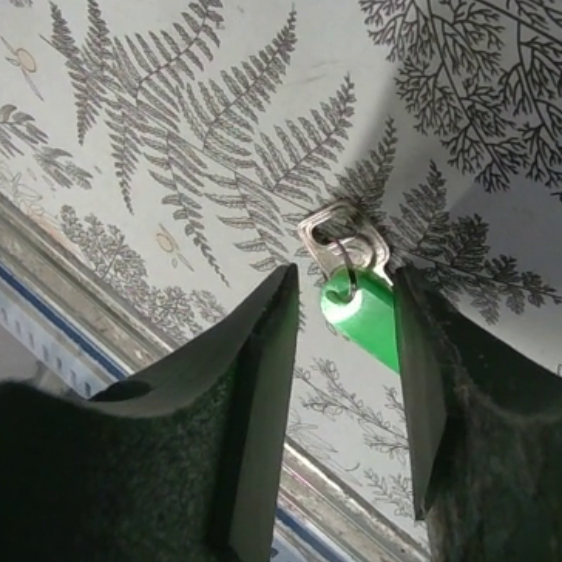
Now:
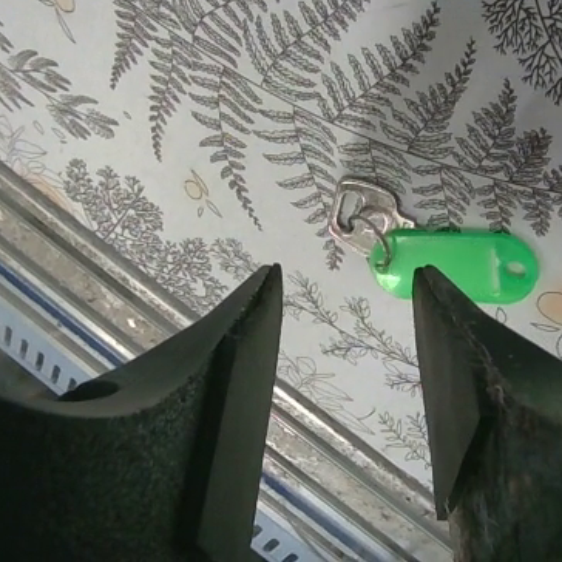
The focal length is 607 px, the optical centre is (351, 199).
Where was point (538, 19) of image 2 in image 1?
[455, 99]
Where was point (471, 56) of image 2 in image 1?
[393, 134]
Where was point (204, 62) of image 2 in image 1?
[150, 125]
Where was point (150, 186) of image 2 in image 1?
[129, 235]
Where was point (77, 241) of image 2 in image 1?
[82, 278]
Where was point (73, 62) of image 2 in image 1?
[45, 118]
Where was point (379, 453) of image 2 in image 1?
[370, 504]
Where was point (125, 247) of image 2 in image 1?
[121, 288]
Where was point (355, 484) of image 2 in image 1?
[353, 527]
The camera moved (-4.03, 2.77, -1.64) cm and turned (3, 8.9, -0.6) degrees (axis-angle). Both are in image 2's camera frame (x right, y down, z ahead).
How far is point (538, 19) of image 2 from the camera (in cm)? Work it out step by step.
Match in image 1: (455, 99)
Lens distortion: small
With the camera's turn undone = (455, 99) rotated by (-3, -8.9, 0.6) degrees = (360, 133)
Disparity in x = 360 - 538 = -178 px
Pixels from centre = 360 - 351 = 9 px
Depth = (focal length * move right - pixels from centre * move ahead) / disparity = (607 * (-4.03) - 9 * (-1.64)) / (-178) = (-2446.21 - (-14.76)) / (-178) = -2431.45 / (-178) = 13.7 cm
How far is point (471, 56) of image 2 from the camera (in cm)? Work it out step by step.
Match in image 1: (393, 134)
Lens distortion: small
With the camera's turn undone = (393, 134) rotated by (-3, -8.9, 0.6) degrees = (299, 166)
Disparity in x = 299 - 471 = -172 px
Pixels from centre = 299 - 351 = -52 px
Depth = (focal length * move right - pixels from centre * move ahead) / disparity = (607 * (-4.03) - (-52) * (-1.64)) / (-172) = (-2446.21 - 85.28) / (-172) = -2531.49 / (-172) = 14.7 cm
